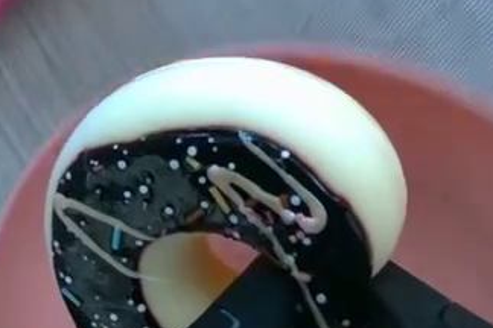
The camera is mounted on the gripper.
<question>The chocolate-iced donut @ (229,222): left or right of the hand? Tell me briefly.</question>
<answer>From what I can see, left.</answer>
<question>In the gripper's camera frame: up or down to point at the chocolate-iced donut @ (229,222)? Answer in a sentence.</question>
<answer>Shift up, then it points at the chocolate-iced donut @ (229,222).</answer>
